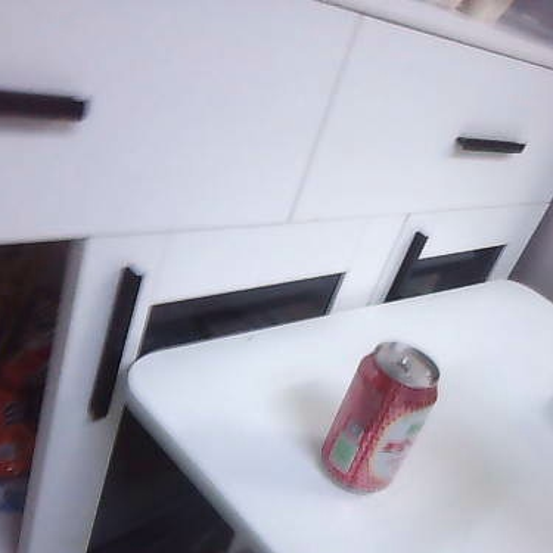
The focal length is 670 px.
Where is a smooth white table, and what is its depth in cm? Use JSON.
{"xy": [512, 502], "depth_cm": 59.7}
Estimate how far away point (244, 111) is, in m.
0.506
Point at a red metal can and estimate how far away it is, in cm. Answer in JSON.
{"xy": [381, 418], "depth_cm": 48.8}
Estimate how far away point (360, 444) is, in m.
0.505
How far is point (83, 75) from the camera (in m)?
0.402
